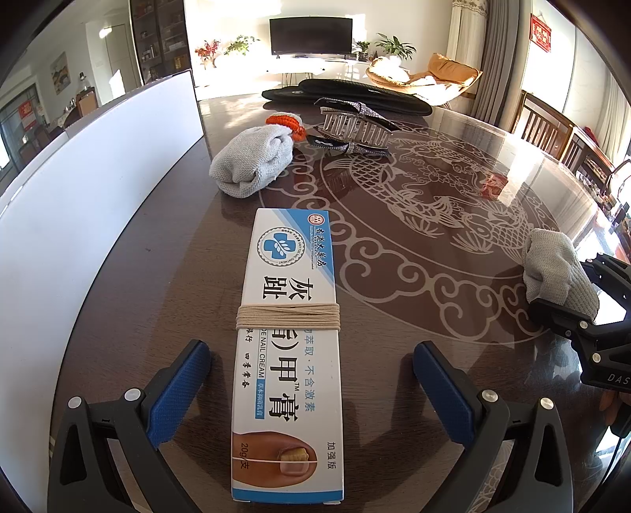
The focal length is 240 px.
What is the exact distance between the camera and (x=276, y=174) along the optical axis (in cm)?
17.5

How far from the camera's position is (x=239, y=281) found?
0.460 feet

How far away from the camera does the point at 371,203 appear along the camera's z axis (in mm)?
180

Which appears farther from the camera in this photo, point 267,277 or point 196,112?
point 196,112

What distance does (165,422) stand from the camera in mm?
61

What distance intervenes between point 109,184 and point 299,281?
0.182m

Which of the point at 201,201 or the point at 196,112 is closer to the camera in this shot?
the point at 201,201

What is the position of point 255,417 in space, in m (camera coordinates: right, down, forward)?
(-0.019, 0.052, 0.076)

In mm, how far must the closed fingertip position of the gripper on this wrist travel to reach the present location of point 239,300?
44

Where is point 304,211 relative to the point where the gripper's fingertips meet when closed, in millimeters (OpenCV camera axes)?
(-2, -70, 3)

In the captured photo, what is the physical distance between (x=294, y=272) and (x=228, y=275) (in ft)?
0.174

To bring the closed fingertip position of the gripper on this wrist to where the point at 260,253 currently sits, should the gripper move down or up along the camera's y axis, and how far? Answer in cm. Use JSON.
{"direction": "up", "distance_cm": 4.5}

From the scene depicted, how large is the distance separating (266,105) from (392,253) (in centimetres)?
36.1

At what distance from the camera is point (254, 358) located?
0.290ft

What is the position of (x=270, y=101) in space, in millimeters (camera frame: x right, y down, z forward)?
(-72, -320, 364)

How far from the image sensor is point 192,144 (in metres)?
0.256

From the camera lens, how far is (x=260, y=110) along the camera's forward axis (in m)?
0.330

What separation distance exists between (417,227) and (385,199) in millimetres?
36

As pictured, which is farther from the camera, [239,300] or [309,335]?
[239,300]

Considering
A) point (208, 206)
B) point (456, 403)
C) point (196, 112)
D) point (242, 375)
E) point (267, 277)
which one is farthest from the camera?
point (196, 112)

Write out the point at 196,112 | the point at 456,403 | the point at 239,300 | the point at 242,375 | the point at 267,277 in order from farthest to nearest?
the point at 196,112
the point at 239,300
the point at 267,277
the point at 242,375
the point at 456,403

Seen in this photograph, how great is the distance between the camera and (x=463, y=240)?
0.524 feet

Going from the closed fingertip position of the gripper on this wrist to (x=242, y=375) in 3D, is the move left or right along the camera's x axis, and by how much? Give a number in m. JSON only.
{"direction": "left", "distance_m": 0.025}

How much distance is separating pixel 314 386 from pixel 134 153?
237mm

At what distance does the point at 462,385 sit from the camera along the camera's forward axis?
68mm

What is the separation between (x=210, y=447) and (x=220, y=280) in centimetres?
9.6

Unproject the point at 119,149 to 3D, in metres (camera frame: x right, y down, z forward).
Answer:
(-0.163, -0.107, 0.140)
